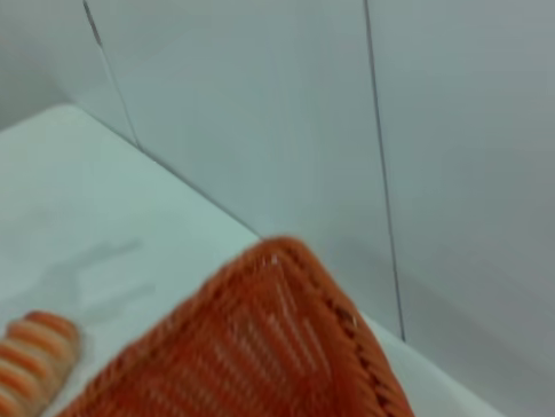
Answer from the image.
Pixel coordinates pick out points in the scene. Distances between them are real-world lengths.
straight-line distance the point at column 167, row 50 to the point at column 476, row 222 - 0.296 m
the point at column 167, row 50 camera depth - 0.541 m
estimated depth of the point at column 477, row 218 - 0.349 m
